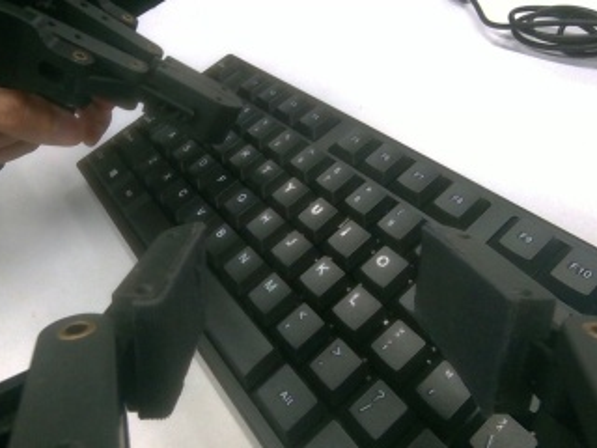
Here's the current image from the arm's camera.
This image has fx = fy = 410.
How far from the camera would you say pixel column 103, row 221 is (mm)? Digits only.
232
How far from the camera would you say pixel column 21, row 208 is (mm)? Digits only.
257
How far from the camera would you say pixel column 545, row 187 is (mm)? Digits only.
186
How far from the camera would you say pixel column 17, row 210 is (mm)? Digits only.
256
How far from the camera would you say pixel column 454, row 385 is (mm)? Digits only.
126
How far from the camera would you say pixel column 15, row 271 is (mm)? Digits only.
225
